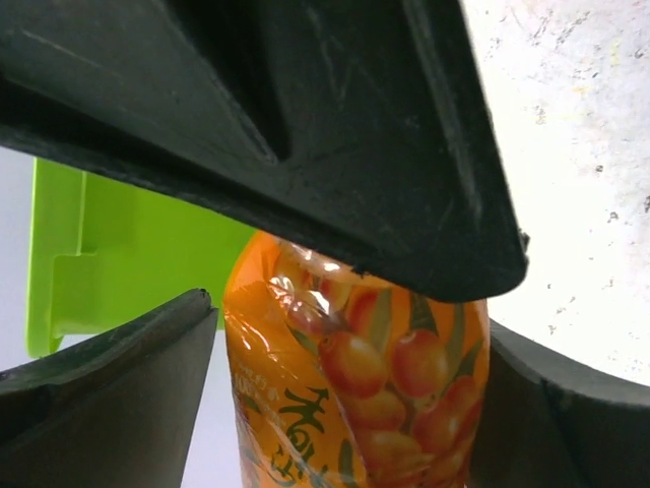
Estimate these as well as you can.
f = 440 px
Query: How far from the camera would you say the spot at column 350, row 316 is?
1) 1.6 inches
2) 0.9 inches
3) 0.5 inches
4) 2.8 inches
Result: 4)
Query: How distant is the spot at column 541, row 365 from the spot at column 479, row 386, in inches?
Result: 0.6 inches
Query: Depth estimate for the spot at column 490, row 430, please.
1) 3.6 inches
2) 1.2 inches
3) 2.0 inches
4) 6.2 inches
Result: 1)
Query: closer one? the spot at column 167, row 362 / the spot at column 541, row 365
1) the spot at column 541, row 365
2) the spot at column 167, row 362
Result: 1)
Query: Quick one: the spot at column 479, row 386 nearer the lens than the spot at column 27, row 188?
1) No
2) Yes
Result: 2)
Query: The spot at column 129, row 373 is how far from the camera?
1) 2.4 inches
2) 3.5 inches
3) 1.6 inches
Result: 2)
